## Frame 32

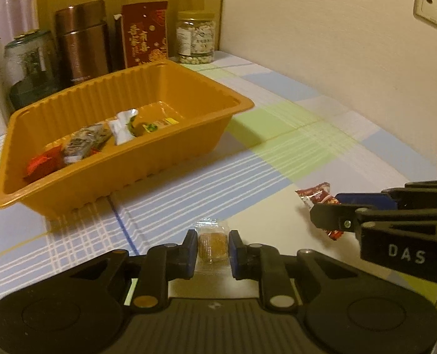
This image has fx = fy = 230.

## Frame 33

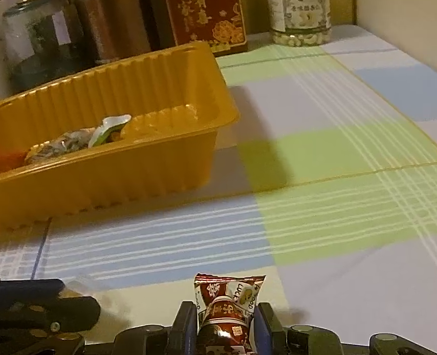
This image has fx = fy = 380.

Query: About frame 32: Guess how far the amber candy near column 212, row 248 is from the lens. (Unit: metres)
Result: 0.134 m
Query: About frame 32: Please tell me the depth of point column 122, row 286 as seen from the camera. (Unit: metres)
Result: 0.077 m
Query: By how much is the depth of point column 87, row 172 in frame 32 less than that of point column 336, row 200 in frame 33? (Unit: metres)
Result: 0.097 m
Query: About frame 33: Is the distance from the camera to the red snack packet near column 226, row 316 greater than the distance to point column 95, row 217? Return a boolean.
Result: false
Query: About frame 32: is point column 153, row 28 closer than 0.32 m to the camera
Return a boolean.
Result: false
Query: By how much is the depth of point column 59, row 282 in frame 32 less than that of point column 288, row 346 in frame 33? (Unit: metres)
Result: 0.031 m
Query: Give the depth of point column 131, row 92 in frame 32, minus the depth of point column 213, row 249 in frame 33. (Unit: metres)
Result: 0.085 m
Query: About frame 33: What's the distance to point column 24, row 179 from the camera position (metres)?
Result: 0.258 m
